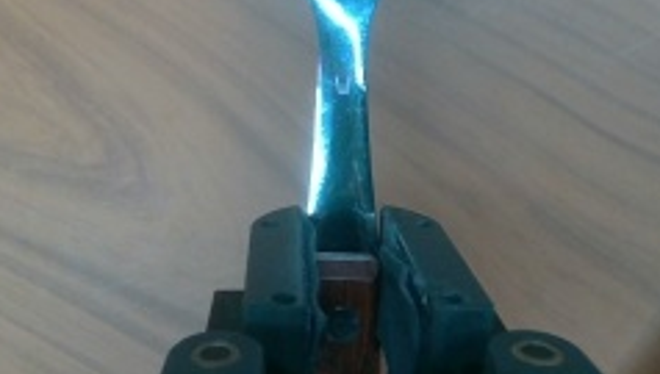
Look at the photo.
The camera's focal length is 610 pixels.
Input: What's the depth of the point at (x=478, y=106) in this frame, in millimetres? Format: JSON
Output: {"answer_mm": 134}
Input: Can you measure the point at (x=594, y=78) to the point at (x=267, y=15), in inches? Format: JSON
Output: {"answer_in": 2.8}
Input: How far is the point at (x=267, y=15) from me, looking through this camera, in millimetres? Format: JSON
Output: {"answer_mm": 138}
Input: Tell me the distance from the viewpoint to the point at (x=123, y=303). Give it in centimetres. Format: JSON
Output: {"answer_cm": 14.1}
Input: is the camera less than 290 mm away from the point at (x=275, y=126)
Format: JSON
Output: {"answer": true}
